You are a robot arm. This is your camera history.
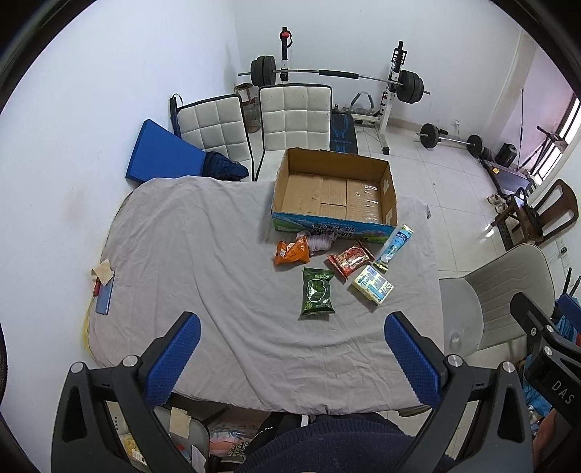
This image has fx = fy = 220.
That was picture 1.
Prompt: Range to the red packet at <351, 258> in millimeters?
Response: 558 mm.

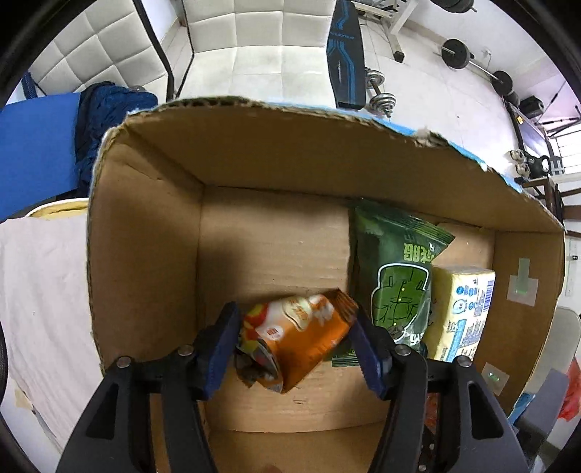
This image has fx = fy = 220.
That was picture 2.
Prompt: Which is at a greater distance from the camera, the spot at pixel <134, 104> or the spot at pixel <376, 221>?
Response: The spot at pixel <134, 104>.

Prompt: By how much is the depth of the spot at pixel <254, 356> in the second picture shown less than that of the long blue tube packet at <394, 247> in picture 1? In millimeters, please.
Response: 480 mm.

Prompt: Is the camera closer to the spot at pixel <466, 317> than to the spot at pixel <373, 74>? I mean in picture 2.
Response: Yes.

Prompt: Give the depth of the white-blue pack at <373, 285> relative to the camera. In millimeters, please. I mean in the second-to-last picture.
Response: 508 mm.

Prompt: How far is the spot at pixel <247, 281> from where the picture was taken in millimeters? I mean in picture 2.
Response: 147 mm.

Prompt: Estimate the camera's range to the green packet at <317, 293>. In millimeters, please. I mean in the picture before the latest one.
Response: 506 mm.

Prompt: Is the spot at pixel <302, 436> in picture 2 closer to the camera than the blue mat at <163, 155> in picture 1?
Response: Yes.

